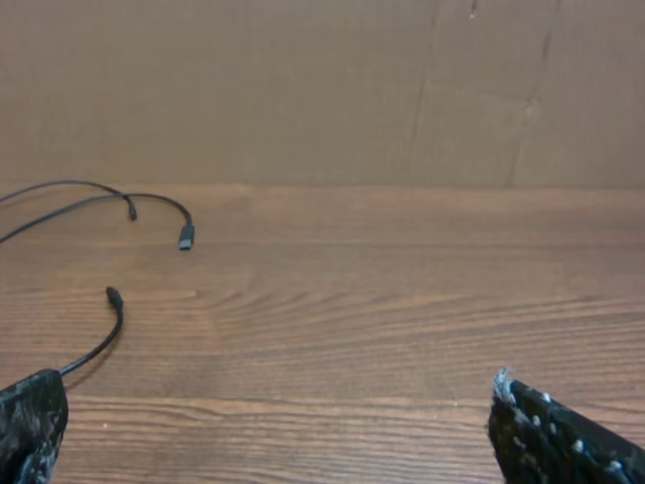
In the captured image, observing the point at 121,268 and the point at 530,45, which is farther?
the point at 530,45

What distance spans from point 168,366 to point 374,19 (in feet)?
1.474

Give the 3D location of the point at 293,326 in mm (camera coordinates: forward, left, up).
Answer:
(364, 25, -70)

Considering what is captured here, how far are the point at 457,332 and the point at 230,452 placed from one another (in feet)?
0.676

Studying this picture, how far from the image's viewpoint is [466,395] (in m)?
0.312

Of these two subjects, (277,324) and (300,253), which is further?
(300,253)

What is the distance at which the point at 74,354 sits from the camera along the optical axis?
31.8cm

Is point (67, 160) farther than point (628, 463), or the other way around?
point (67, 160)

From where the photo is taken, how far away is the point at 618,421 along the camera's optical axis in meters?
0.304

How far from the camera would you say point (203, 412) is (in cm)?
28.3

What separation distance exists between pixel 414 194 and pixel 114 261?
15.36 inches

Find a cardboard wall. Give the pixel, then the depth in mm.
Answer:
(284, 81), 549 mm

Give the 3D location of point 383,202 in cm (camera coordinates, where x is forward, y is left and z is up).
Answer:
(58.2, -7.9, 5.2)

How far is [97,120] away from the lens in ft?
1.819

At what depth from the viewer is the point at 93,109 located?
547 mm

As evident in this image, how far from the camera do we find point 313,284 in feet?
1.362

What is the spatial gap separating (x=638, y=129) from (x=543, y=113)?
0.135m

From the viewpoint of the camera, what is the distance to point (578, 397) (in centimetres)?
31.9
